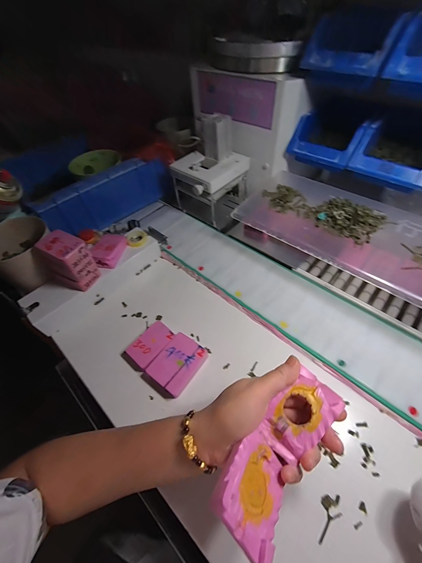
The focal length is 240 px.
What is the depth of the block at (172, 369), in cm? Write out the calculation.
Edge pixels: (195, 341), (158, 385)
Real span ≈ 8.6 cm
Span in pixels = √((195 − 158)² + (385 − 341)²) = 57 px
Depth = focal length × real span / span in pixels = 240 × 8.6 / 57 = 36.2 cm
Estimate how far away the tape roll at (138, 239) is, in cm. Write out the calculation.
Edge pixels: (126, 237), (147, 237)
Real span ≈ 4.4 cm
Span in pixels = 147 − 126 = 21 px
Depth = focal length × real span / span in pixels = 240 × 4.4 / 21 = 50.3 cm
